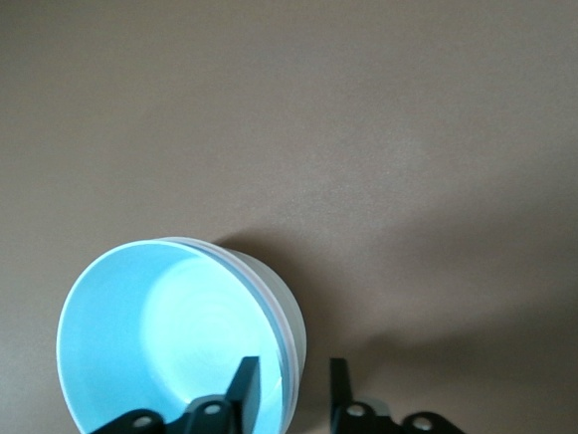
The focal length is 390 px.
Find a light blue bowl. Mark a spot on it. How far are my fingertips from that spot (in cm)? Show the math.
Where the fingertips would meet: pixel (295, 380), depth ≈ 16.4 cm
Light blue bowl: pixel (162, 318), depth ≈ 22.1 cm
Forward = object depth − fingertip depth = 22.1 − 16.4 = 5.7 cm
Right of the fingertips ≈ -8.0 cm
Down from the fingertips ≈ -1.5 cm
Distance = √(forward² + right² + down²) = √(5.7² + (-8.0)² + (-1.5)²) = 9.9 cm
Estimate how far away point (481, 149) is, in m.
0.183
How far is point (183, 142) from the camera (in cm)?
22.8
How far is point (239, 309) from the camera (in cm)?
21.0
